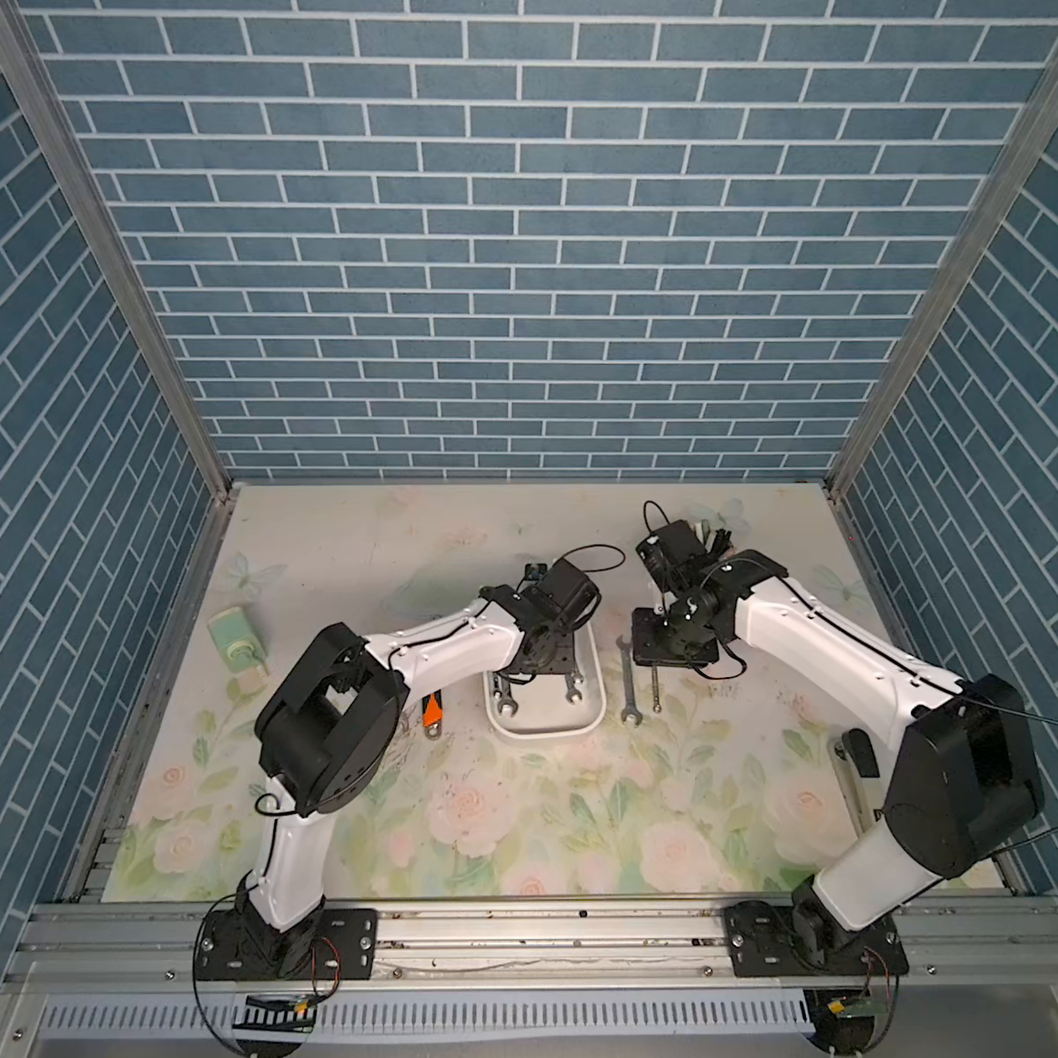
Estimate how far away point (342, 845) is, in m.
0.83
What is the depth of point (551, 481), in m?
1.27
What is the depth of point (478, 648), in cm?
61.4
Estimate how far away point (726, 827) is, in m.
0.84
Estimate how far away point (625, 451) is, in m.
1.22
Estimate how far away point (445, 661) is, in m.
0.58
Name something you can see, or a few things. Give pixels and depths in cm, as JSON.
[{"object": "green sponge block", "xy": [236, 641], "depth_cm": 93.5}, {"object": "aluminium base rail", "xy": [647, 949], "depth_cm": 76.3}]
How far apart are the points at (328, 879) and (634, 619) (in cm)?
49.5
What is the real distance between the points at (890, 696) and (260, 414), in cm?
103.9
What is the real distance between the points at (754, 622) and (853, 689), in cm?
10.5
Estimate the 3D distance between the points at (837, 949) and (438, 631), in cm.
51.8
